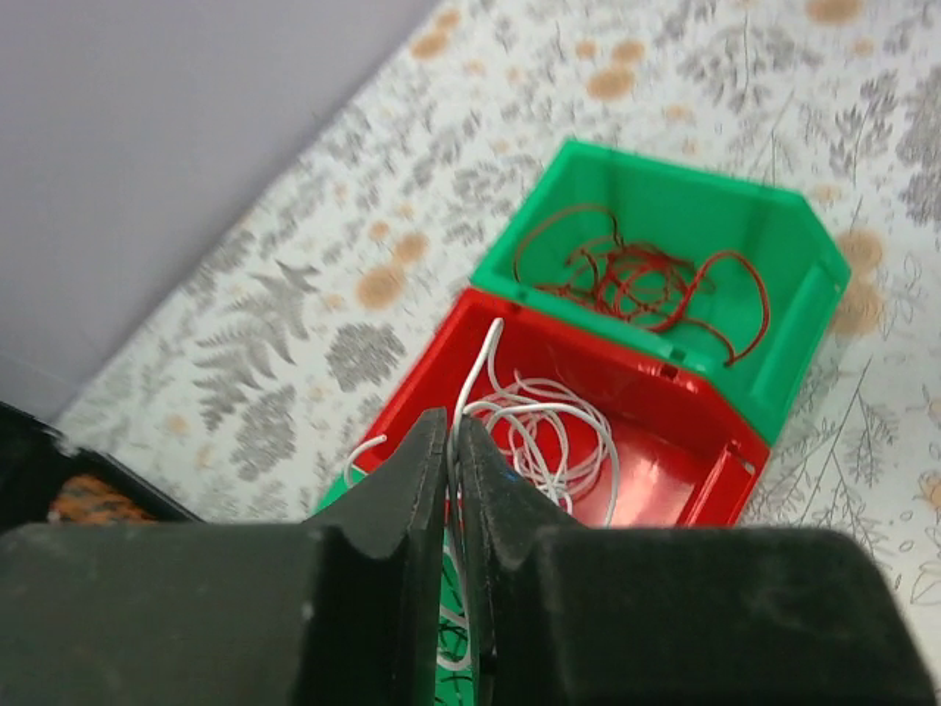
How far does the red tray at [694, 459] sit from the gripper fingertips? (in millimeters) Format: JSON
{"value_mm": 223}
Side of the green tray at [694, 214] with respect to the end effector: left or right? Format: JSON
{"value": "right"}
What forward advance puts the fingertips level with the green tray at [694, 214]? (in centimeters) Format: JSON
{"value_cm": 20.3}
